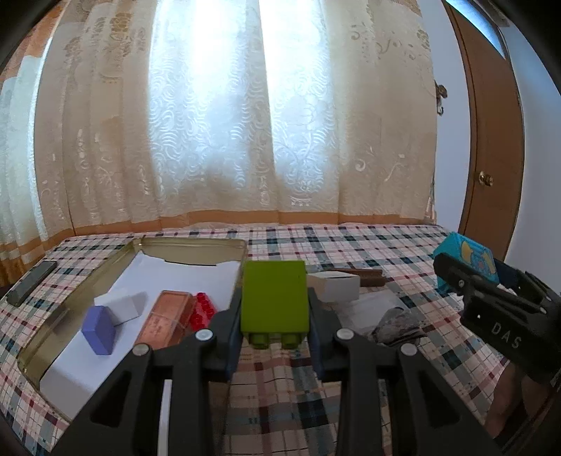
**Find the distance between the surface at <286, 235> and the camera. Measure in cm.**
Its depth is about 44.6 cm.

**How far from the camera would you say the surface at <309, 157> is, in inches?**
Roughly 17.0 in.

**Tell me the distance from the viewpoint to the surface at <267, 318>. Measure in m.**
Close to 0.092 m.

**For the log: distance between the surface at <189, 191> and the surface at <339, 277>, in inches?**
15.3 in

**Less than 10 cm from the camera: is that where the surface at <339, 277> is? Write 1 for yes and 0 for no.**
0

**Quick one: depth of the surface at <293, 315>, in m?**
Close to 0.092 m.

